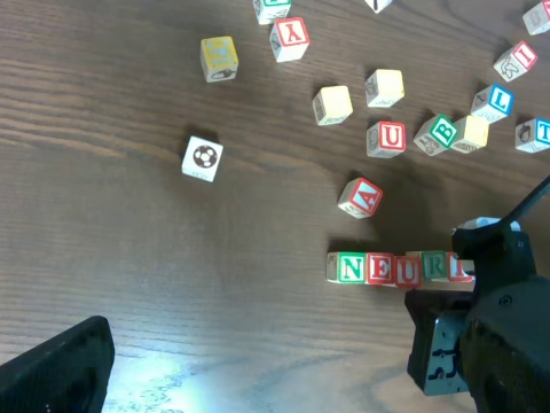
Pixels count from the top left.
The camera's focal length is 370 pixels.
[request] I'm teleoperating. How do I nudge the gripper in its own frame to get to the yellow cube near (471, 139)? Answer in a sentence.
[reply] In the gripper's own frame, the offset from the fingertips to the yellow cube near (471, 139) is 8.2 in to the right, 1.6 in down and 13.2 in forward.
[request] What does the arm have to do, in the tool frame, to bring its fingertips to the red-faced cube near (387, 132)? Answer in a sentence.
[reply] Measured from the fingertips in gripper coordinates, the red-faced cube near (387, 132) lies 4.2 in to the right, 1.1 in down and 12.3 in forward.
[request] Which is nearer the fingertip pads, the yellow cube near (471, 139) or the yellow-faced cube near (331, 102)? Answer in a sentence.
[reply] Comparing distances from the fingertips to the yellow cube near (471, 139) and to the yellow-faced cube near (331, 102), the shorter one belongs to the yellow-faced cube.
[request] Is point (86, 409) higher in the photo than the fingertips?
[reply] Nope.
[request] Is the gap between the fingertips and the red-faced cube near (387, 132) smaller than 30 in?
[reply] yep
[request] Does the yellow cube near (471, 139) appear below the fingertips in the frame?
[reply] Nope.
